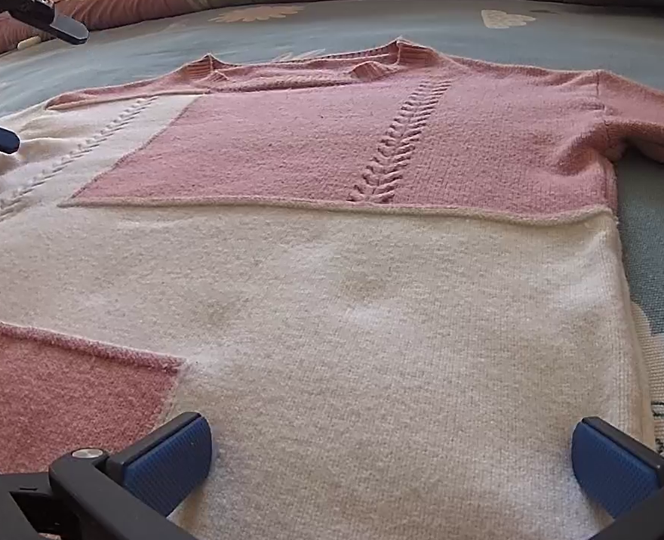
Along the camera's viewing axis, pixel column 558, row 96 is 34.4 cm out.
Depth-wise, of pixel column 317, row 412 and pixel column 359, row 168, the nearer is pixel column 317, row 412.
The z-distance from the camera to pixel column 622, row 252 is 20.5 cm.
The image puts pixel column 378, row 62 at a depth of 44.9 cm.
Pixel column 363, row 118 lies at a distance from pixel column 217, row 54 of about 32.7 cm.
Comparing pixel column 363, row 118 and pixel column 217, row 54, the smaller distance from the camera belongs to pixel column 363, row 118.
